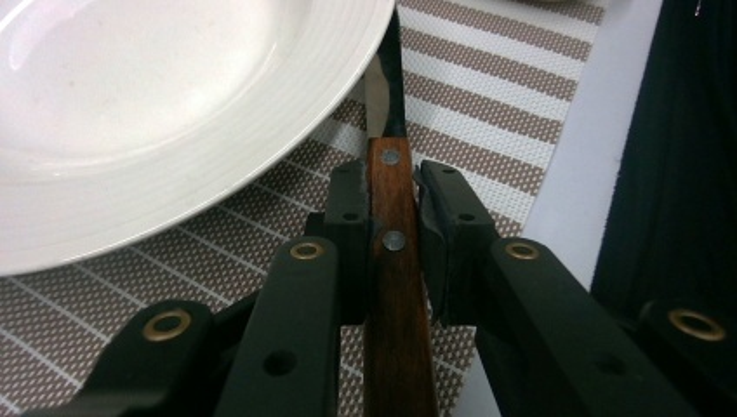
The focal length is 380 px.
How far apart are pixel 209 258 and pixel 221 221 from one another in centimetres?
1.3

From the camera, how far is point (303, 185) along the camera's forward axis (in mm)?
132

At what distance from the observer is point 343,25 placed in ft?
0.392

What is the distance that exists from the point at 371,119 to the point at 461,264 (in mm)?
65

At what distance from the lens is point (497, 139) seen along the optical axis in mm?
138

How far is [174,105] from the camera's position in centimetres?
14.0

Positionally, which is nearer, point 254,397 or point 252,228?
point 254,397

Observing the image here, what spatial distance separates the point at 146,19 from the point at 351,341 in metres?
0.161

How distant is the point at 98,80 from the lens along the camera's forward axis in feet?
0.485

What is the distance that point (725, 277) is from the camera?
0.112 m

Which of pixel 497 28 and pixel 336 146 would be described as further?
pixel 497 28

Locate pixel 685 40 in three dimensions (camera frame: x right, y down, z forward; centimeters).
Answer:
(13.0, -6.9, 15.3)

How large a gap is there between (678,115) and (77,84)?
23.0cm

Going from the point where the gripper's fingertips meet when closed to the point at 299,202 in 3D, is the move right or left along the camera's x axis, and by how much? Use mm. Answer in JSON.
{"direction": "left", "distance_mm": 33}

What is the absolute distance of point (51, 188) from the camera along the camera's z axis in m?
0.105

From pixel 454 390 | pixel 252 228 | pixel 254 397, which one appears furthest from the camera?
pixel 252 228

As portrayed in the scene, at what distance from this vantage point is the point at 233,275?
0.120 m

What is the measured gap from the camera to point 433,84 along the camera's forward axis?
0.149 m

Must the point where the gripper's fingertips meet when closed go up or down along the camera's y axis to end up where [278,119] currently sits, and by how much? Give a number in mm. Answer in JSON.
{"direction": "up", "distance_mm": 27}

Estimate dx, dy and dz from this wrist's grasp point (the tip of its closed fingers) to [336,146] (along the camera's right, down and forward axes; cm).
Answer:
(-2.2, -2.5, 2.6)

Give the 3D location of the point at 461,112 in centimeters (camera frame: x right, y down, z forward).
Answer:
(3.5, -3.7, 14.3)

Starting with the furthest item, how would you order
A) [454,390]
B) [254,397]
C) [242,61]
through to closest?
[242,61] → [454,390] → [254,397]

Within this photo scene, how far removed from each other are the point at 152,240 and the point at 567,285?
0.123m

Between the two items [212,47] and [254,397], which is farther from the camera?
[212,47]

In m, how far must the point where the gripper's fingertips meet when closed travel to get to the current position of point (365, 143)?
0.037

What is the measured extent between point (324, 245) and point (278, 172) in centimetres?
6.6

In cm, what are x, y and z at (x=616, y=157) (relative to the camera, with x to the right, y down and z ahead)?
(8.9, -1.8, 13.4)
